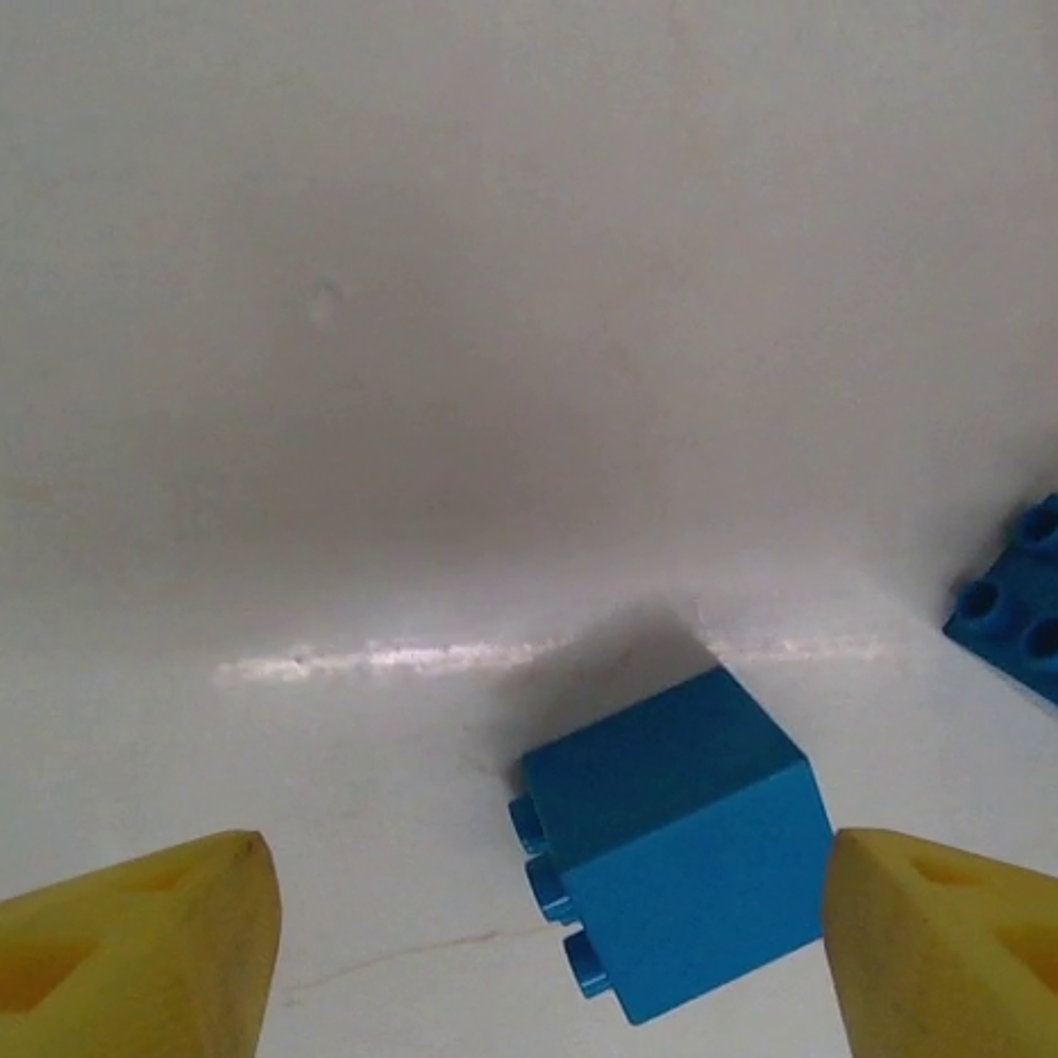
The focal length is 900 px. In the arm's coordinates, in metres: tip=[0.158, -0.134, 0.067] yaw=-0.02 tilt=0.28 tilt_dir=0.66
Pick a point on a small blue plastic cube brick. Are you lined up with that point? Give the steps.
Small blue plastic cube brick: pixel (682, 852)
Where the gripper would land: (473, 673)
Error right in the picture ≈ 0.024 m
Error up in the picture ≈ -0.017 m
Picture right, in the arm's axes = (cos(yaw), sin(yaw)) = (cos(-0.02), sin(-0.02)) = (1.000, -0.020)
Picture up, in the arm's axes = (-sin(yaw), cos(yaw)) = (0.020, 1.000)
Move = error right · picture right + error up · picture up = 0.024 · (1.000, -0.020) + (-0.017) · (0.020, 1.000) = (0.024, -0.017) m
Target = tip + move = (0.158, -0.134) + (0.024, -0.017) = (0.182, -0.151) m
Distance to move = √(0.024² + (-0.017)²) = 0.029 m
Lined up (within 0.02 m)? 0.029 ≥ 0.02, so no
